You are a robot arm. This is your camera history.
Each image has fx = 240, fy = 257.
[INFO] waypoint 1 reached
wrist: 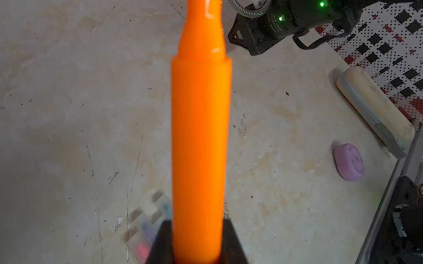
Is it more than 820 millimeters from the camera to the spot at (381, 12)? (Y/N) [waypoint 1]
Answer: N.
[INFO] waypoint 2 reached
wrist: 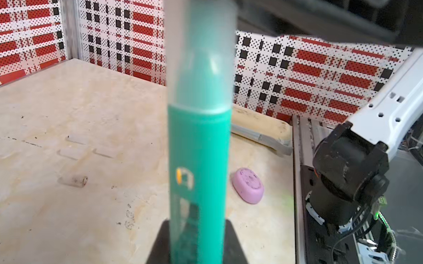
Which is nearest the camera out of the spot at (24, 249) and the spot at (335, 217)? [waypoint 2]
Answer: The spot at (24, 249).
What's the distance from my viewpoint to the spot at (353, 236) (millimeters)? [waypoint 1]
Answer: 397 millimeters.
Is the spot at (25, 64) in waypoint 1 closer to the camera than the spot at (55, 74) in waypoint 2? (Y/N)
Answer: Y.
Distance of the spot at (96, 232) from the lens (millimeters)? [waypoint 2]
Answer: 333 millimeters.
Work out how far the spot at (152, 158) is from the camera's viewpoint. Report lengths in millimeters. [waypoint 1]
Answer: 310 millimeters.
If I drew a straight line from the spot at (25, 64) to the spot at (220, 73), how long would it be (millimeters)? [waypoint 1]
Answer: 339 millimeters.
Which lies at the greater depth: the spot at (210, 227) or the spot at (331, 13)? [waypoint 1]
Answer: The spot at (331, 13).
